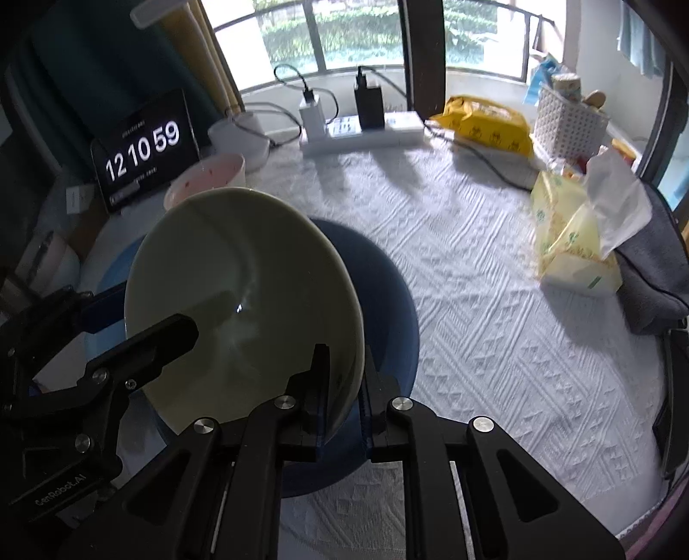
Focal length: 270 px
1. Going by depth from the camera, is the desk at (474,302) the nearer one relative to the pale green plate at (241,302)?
no
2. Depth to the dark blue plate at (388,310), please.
14.1 cm, roughly.
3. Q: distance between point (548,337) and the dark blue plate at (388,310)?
It's about 16.1 cm.
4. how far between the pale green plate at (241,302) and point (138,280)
That's roughly 6.1 cm.
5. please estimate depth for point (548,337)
The camera is 17.3 cm from point (548,337).
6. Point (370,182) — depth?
Estimated at 31.4 cm.
